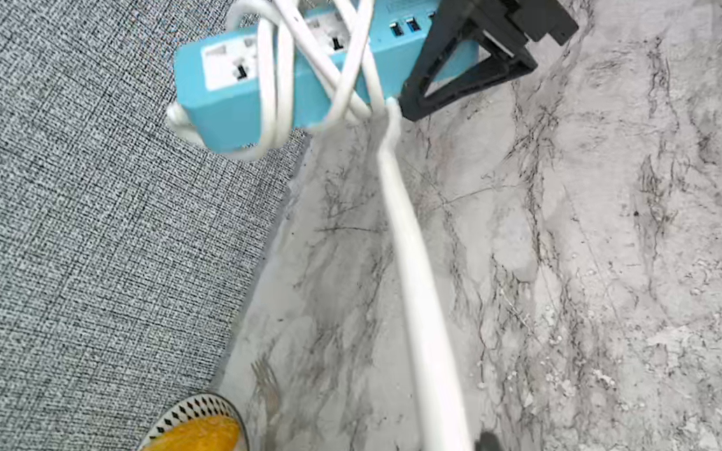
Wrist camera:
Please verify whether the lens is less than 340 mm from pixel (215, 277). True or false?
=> False
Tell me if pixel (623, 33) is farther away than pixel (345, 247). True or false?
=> False
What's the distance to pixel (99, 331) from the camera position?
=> Estimated at 591 mm.
